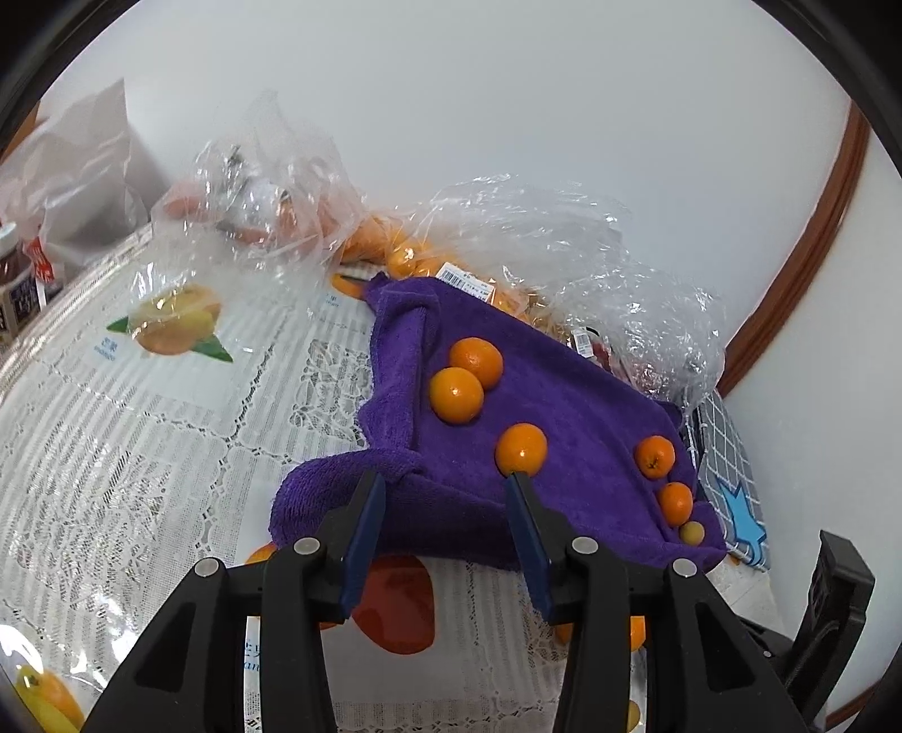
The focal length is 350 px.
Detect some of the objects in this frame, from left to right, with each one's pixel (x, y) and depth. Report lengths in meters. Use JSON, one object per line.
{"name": "clear plastic bag", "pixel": [269, 208], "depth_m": 0.212}
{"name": "orange fruit", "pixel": [370, 241], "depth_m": 0.320}
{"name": "orange fruit", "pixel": [401, 263], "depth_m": 0.326}
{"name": "orange fruit", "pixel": [427, 266], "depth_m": 0.332}
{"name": "purple towel", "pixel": [446, 498], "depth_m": 0.134}
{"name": "orange fruit", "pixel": [456, 396], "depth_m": 0.202}
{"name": "orange fruit", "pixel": [477, 356], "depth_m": 0.240}
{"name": "orange fruit", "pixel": [522, 447], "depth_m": 0.196}
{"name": "clear plastic bag", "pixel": [558, 262], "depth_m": 0.384}
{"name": "orange fruit", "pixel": [563, 633], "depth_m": 0.145}
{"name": "orange fruit", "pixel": [654, 456], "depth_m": 0.280}
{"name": "orange fruit", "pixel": [675, 500], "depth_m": 0.241}
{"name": "orange fruit", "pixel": [692, 533], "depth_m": 0.240}

